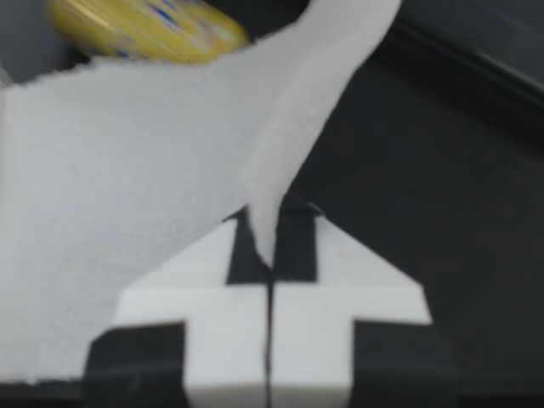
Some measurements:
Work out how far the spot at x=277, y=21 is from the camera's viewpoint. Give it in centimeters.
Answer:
Roughly 42.9 cm.
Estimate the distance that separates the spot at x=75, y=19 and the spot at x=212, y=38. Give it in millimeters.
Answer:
Roughly 86 mm.
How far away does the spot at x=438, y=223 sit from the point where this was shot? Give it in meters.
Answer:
Roughly 0.344 m.
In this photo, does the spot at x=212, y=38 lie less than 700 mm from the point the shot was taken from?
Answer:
Yes.
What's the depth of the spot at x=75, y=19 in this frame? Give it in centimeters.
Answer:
Roughly 32.4 cm.
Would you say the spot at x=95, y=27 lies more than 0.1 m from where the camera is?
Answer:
Yes.
